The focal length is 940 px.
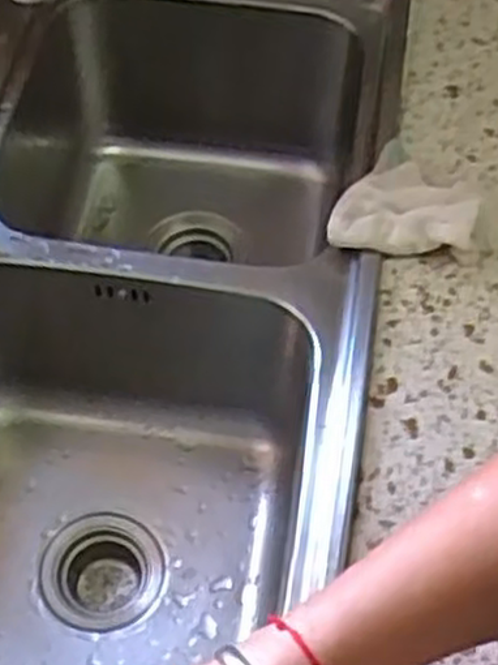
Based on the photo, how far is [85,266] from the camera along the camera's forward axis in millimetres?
760

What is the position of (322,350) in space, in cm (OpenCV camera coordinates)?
(5.5, 1.5, 71.1)

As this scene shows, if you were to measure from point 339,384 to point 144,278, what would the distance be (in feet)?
0.596

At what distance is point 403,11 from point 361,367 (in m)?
0.392

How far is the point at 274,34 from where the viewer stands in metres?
0.972

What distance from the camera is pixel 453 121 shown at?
837mm

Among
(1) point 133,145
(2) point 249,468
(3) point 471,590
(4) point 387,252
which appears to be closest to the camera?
(3) point 471,590

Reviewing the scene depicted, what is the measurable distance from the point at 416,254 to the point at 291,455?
22.0 cm

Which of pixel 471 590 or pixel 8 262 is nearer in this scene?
pixel 471 590

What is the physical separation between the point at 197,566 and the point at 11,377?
24.8cm

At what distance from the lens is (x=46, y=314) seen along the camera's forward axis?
80.9 centimetres

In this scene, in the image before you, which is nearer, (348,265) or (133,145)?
(348,265)

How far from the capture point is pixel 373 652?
0.348 meters

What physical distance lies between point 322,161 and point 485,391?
1.429ft

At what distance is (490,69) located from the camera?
879 mm

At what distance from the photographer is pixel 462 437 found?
26.15 inches

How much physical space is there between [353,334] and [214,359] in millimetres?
150

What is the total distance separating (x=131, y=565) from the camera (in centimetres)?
88.3

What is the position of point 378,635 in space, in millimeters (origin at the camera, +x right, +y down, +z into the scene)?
(49, 115, 347)

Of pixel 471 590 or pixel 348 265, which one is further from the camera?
pixel 348 265

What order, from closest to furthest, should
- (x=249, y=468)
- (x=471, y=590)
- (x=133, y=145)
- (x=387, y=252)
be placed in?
(x=471, y=590), (x=387, y=252), (x=249, y=468), (x=133, y=145)

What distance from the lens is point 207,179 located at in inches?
41.72

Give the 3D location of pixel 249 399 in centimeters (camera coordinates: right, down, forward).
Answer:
(0.0, 6.2, 84.5)
